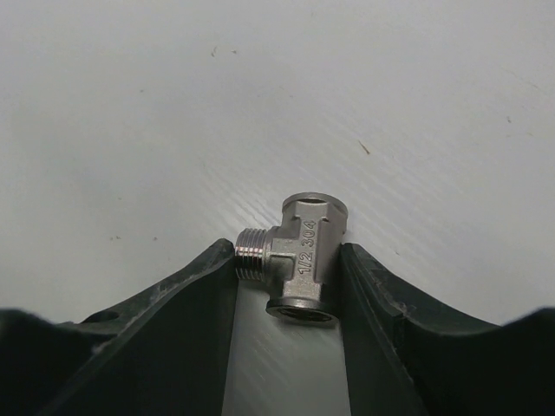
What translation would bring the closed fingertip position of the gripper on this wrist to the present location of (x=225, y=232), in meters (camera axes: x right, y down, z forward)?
(-0.027, -0.007, 0.016)

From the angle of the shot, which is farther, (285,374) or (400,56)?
(400,56)

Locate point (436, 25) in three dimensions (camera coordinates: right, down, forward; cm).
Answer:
(8.9, -10.2, 20.2)

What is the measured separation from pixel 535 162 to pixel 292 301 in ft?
0.43

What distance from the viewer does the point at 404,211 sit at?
16.1cm

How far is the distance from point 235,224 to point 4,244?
10.7 centimetres

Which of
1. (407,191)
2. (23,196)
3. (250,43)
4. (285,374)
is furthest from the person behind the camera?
(250,43)

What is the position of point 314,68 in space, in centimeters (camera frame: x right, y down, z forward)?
(2.0, -7.5, 19.8)

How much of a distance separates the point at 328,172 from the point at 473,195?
6.5 centimetres

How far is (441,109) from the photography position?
18.0cm

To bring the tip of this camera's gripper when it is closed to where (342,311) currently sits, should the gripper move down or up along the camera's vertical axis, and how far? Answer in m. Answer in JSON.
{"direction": "down", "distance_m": 0.020}

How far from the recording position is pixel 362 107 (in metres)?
0.18

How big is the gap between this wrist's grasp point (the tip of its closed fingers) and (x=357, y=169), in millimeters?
53

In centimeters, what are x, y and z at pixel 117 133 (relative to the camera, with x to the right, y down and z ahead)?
(-8.1, -3.8, 19.4)

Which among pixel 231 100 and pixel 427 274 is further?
pixel 231 100

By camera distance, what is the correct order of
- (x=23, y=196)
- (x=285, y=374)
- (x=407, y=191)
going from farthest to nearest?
1. (x=23, y=196)
2. (x=407, y=191)
3. (x=285, y=374)

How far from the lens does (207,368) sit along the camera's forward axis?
102mm

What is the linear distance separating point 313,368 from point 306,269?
42 mm

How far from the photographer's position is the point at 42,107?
0.21 meters

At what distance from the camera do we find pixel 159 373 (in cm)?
6.6

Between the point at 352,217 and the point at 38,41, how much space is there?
21.5cm

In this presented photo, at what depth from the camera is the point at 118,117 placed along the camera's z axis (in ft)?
0.65

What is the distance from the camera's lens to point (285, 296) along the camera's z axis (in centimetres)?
12.3

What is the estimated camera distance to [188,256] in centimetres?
16.3

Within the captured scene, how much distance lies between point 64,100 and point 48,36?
0.05 m

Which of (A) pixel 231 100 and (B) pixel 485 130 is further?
(A) pixel 231 100

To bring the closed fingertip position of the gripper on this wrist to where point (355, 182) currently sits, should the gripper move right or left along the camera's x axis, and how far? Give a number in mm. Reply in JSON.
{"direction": "right", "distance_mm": 32}
